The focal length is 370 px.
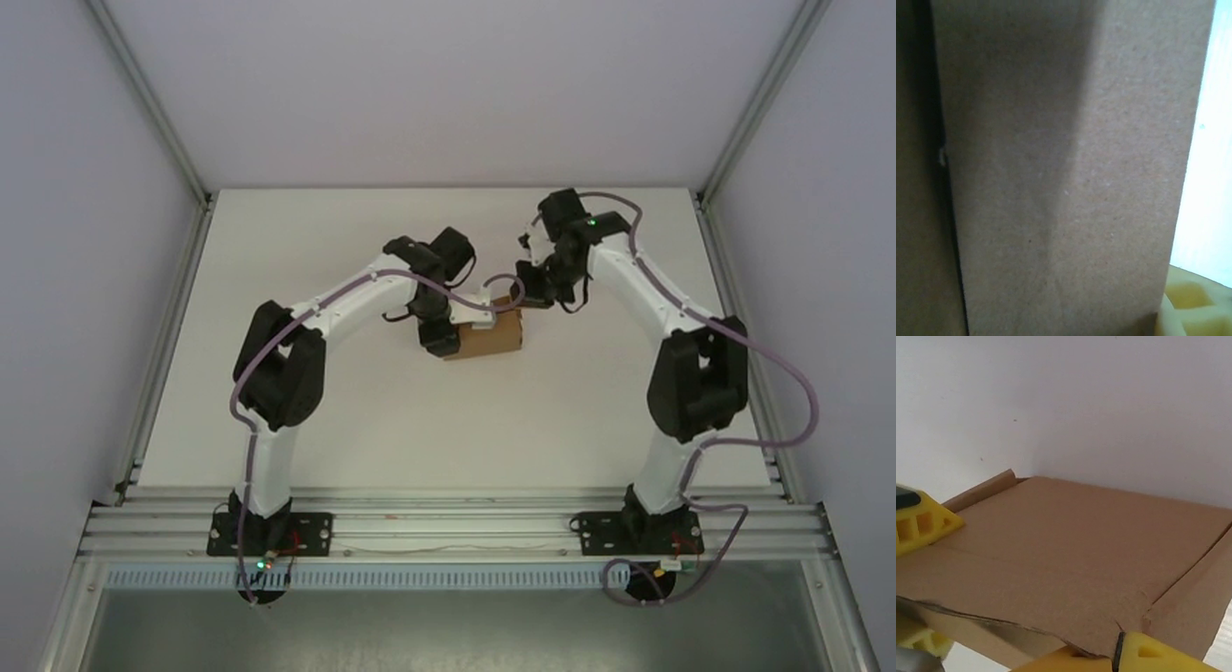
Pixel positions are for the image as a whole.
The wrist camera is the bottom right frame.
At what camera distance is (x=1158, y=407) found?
0.678 ft

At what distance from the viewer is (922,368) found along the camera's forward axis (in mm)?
302

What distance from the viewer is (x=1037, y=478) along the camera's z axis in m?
0.256

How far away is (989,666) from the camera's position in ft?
1.107

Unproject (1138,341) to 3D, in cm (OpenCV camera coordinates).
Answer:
(4.1, -9.0, 20.5)

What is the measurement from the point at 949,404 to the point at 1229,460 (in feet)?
0.684

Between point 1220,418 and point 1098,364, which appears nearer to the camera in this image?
point 1220,418

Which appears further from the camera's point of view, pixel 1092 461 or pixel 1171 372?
pixel 1092 461

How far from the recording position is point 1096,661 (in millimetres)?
74

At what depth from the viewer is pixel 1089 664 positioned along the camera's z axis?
0.074 m

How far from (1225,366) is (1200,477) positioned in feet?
0.194

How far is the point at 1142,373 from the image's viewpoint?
208 mm

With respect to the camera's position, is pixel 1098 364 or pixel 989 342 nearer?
pixel 1098 364

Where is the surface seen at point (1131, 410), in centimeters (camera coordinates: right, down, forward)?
(3.9, -5.4, 21.6)

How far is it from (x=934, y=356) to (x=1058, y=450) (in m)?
0.124

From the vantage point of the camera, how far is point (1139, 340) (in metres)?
0.205

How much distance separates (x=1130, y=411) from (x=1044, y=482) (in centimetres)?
7.3

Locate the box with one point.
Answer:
(1077, 555)
